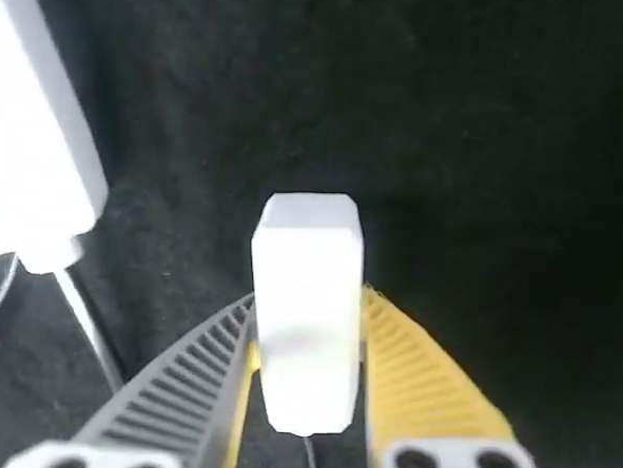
**Estimate the distance between the camera and point x=222, y=71.
(A) 1 in
(B) 2 in
(C) 8 in
(D) 4 in**
D

**What distance separates point x=159, y=192 from the camera?
(A) 41 in
(B) 20 in
(C) 9 in
(D) 4 in**
D

**depth of point x=256, y=108
(A) 4 in
(B) 7 in**
A

**is point x=18, y=220 further away than 5 in from cam
(A) No
(B) Yes**
A

**How far away does point x=561, y=39 sit from the point where this was shot?
(A) 6 in
(B) 4 in**
B

